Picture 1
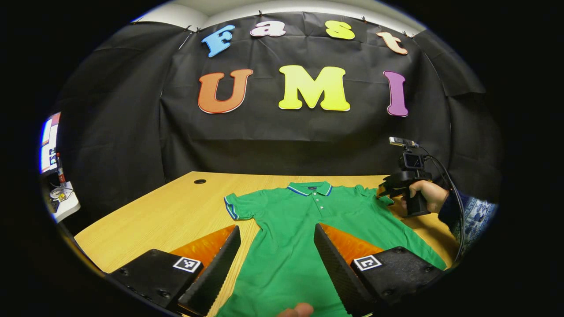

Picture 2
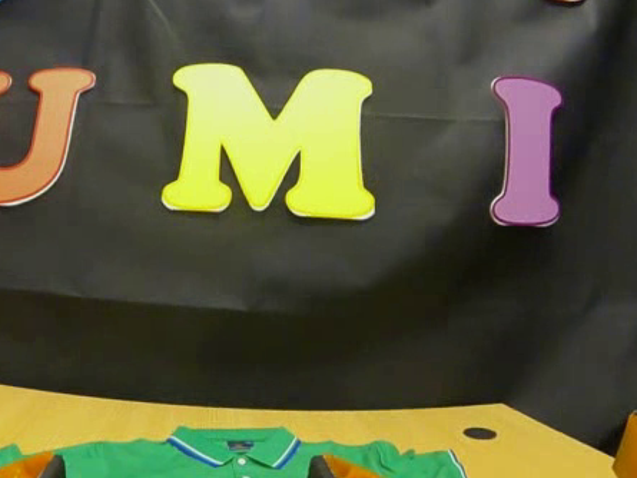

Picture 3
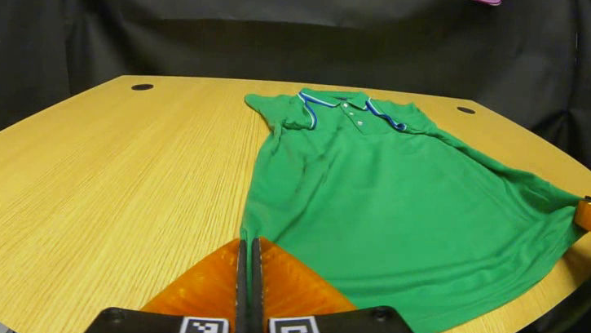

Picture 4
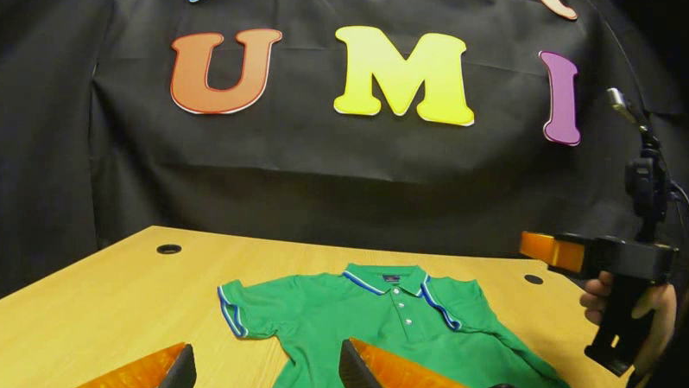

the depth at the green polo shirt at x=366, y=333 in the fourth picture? It's 12.2 inches away.
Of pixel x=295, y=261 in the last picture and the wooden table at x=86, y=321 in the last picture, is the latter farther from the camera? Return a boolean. false
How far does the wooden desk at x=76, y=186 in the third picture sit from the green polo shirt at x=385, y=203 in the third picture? Somewhere around 12.9 inches.
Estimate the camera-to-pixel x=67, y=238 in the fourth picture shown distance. About 17.6 inches from the camera.
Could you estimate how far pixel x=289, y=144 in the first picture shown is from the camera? Its depth is about 24.0 inches.
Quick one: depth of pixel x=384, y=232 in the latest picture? Estimated at 24.3 inches.
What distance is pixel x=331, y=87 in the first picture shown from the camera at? Pixel x=331, y=87 in the first picture shown sits about 21.3 inches away.
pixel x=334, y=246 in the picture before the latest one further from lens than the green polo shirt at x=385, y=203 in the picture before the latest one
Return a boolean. false
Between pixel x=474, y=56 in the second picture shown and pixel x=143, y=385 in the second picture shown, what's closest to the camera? Pixel x=143, y=385 in the second picture shown is closest.
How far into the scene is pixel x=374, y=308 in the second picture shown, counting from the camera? The depth is 27.6 inches.
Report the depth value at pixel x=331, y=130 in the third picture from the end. I'd say 27.9 inches.
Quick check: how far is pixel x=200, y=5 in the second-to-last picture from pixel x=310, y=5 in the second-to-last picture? Just about 11.2 inches.
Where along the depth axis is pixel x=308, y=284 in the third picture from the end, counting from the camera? Pixel x=308, y=284 in the third picture from the end sits about 26.7 inches away.
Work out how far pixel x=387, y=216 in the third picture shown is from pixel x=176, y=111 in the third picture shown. It comes to 14.7 inches.
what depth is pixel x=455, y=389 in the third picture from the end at It's about 28.9 inches away.
